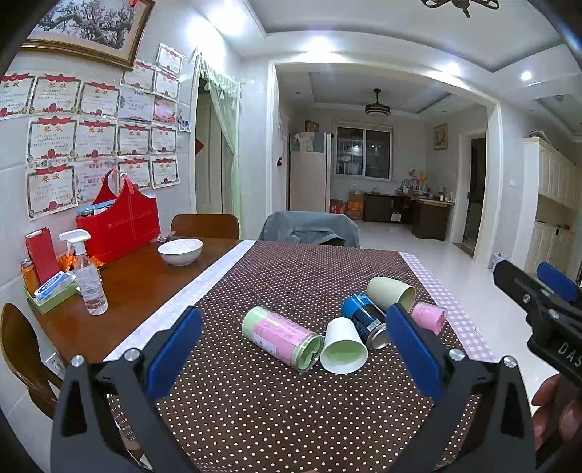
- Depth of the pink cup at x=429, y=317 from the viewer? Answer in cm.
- Estimated at 36.3 centimetres.
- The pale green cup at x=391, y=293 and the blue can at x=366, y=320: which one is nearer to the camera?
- The blue can is in front.
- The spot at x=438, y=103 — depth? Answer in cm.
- About 282.2 centimetres from the camera.
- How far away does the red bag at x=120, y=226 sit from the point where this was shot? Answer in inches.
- 28.5 inches.
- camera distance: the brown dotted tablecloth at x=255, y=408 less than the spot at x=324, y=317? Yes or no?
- Yes
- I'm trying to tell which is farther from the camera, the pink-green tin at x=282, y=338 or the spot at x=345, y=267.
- The spot at x=345, y=267 is the more distant one.
